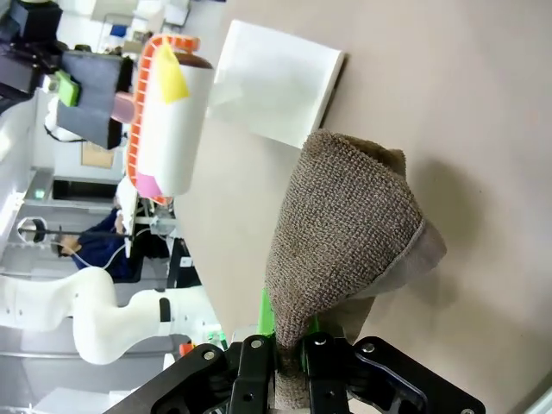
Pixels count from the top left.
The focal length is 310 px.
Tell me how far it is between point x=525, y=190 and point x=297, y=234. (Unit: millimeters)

Approximately 142 millimeters

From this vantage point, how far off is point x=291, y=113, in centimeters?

Approximately 29.9 centimeters

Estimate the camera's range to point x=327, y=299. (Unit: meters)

Approximately 0.105 meters

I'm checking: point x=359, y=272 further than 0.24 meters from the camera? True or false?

False

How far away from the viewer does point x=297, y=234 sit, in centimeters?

Approximately 11.3 centimeters

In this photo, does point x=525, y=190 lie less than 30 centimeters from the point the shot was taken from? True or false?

True

